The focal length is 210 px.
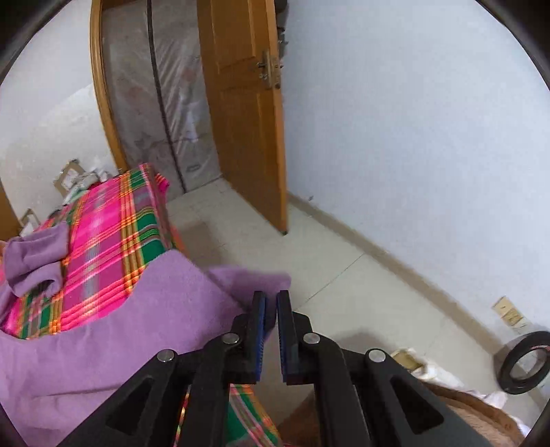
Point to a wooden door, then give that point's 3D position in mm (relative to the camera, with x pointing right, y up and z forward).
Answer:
[248,120], at (-139, 667, 1021)

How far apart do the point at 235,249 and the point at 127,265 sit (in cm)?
103.2

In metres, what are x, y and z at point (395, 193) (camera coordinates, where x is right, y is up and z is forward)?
(0.546, 0.215, 0.814)

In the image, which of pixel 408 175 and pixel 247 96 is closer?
pixel 408 175

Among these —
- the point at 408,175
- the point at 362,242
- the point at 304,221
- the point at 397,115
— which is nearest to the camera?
the point at 397,115

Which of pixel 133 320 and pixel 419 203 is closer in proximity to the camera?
pixel 133 320

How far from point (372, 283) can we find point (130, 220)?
40.78 inches

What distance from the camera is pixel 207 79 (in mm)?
1249

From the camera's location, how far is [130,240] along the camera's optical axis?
0.241 metres

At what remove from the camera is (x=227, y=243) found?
4.191ft

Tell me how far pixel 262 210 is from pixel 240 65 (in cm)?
92.8

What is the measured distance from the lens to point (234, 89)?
976 millimetres

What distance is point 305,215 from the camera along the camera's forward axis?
1.403 meters

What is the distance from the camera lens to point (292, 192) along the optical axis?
149.0cm

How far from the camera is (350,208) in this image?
3.596 feet

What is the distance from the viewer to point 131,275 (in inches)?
7.70

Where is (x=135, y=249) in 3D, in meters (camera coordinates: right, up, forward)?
(-0.174, -0.010, 0.227)

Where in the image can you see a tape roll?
[526, 360]

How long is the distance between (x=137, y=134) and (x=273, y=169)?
1178 mm
